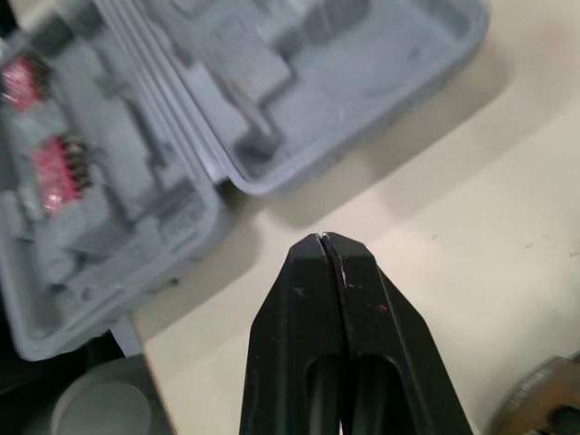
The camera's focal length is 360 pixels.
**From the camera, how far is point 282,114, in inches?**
Approx. 6.7 inches

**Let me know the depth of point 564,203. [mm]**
Approx. 127 millimetres

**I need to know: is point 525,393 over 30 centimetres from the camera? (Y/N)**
N

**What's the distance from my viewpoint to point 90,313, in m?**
Approx. 0.158 metres

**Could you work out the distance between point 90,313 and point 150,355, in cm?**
Approx. 3.2 centimetres

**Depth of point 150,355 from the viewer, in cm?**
Approx. 16.5 centimetres

